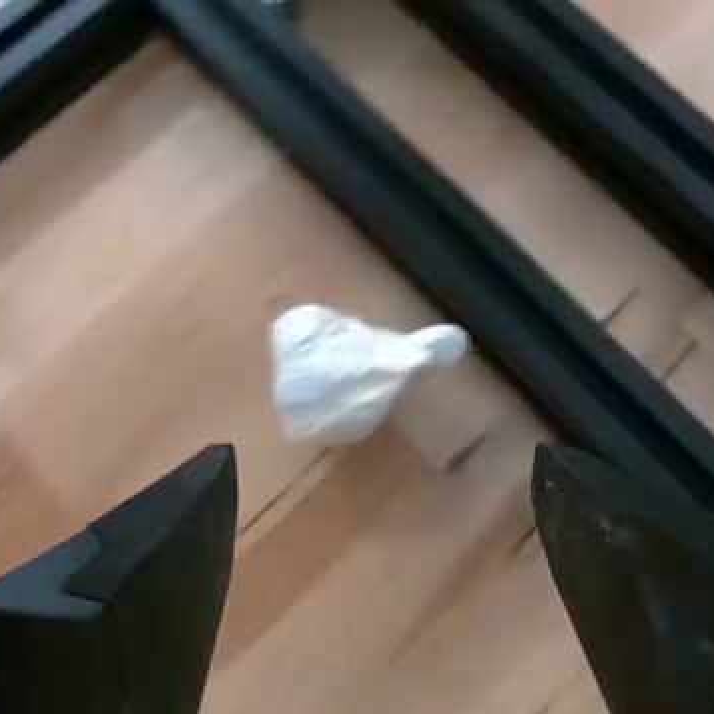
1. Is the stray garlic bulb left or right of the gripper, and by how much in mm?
9 mm to the left
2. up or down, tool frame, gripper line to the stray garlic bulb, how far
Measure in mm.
3 mm up
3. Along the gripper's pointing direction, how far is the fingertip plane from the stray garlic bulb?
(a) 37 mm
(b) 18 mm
a
